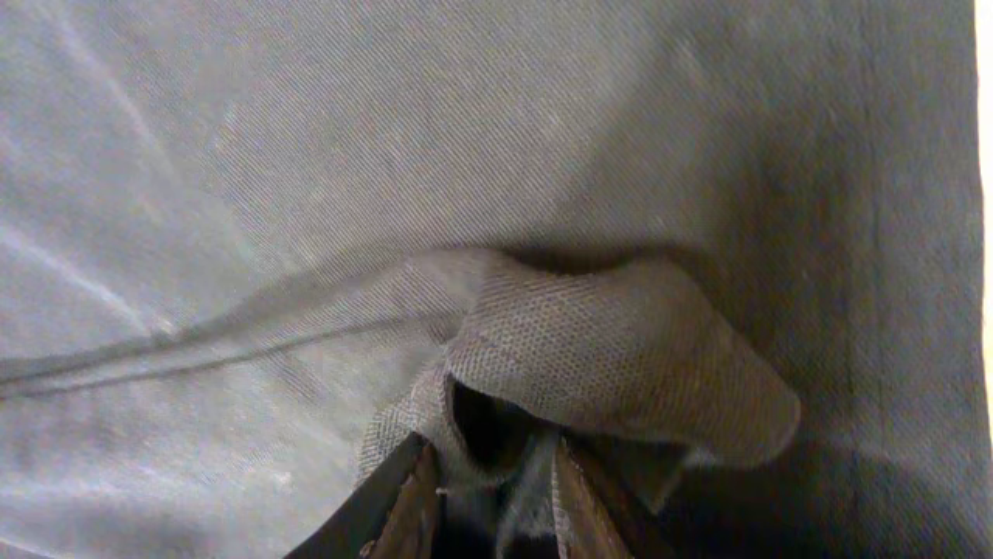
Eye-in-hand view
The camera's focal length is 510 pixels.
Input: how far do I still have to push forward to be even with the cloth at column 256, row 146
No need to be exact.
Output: It's 5 cm.
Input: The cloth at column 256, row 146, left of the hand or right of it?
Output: The cloth at column 256, row 146? left.
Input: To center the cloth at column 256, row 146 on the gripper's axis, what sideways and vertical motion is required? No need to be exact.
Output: The gripper should go 6 cm left and 5 cm up.
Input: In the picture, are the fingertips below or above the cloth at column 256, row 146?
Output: The fingertips appear below the cloth at column 256, row 146 in the picture.
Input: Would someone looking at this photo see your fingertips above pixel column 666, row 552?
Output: Yes.
